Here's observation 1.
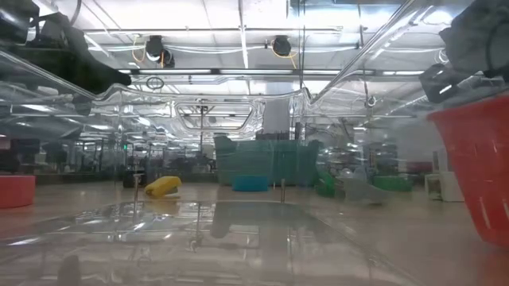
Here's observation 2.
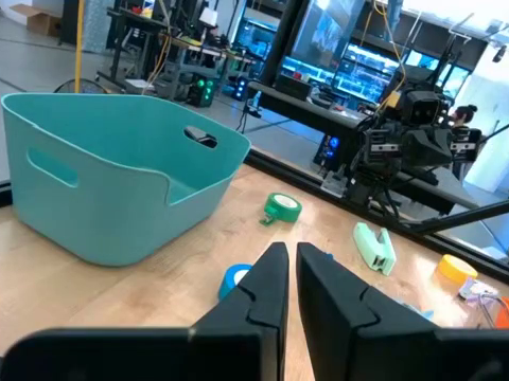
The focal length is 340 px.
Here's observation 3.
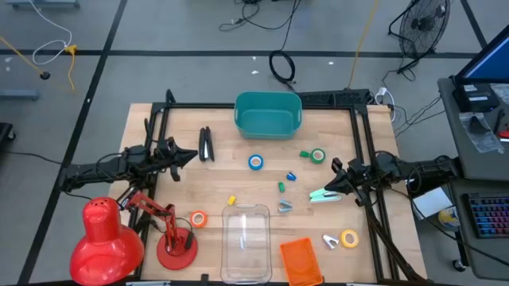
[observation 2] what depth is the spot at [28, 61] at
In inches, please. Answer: That's 140.4 inches.
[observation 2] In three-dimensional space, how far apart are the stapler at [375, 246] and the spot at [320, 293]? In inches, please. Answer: About 19.9 inches, straight-line.
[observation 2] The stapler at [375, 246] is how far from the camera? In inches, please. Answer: It's roughly 21.5 inches from the lens.
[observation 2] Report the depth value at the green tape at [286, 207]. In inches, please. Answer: It's about 22.6 inches away.
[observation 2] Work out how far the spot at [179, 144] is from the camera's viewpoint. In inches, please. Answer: It's about 22.1 inches away.
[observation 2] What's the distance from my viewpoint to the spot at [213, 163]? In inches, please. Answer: Maybe 21.3 inches.
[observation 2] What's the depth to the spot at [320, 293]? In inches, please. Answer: That's 3.1 inches.
